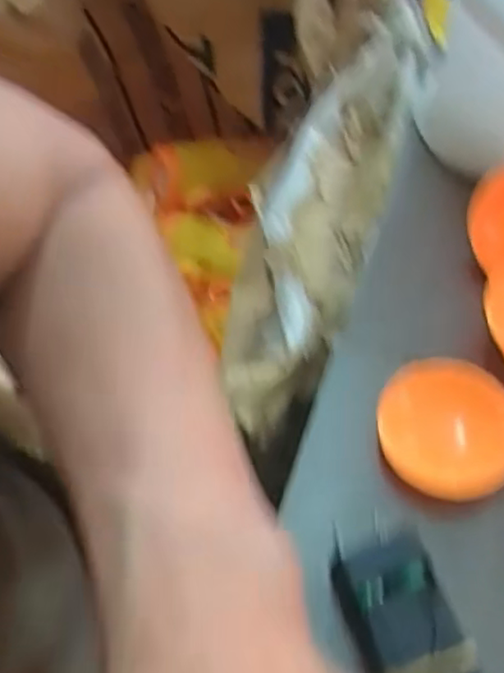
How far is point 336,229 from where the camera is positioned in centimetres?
34.4

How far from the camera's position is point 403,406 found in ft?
0.845

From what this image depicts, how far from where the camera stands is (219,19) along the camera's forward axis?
1.693ft

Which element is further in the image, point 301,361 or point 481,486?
point 301,361

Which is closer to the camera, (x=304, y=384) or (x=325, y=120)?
(x=304, y=384)

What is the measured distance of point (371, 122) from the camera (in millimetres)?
395

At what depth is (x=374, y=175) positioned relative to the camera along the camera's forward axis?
1.260 ft

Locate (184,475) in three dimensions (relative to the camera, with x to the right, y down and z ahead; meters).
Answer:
(-0.018, 0.039, 0.182)

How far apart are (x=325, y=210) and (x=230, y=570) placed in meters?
0.220

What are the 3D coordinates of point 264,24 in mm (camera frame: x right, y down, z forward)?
(11, -241, 519)

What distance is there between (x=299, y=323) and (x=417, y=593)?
0.143 meters

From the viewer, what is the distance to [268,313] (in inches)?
13.41

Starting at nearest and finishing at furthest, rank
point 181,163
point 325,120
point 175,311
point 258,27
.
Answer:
point 175,311 → point 325,120 → point 258,27 → point 181,163

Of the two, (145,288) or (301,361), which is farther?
(301,361)

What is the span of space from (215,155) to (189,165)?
2.6cm

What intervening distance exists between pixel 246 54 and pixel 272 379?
0.362m

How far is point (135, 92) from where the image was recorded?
64.8 centimetres

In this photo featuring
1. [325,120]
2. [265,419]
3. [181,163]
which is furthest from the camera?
[181,163]

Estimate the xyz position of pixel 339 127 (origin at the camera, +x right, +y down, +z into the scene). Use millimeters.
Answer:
(50, -116, 369)

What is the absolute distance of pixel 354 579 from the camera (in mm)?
212

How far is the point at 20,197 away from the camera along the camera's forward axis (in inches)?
9.33

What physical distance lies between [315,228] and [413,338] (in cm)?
7.8

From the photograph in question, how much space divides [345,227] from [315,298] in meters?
0.058
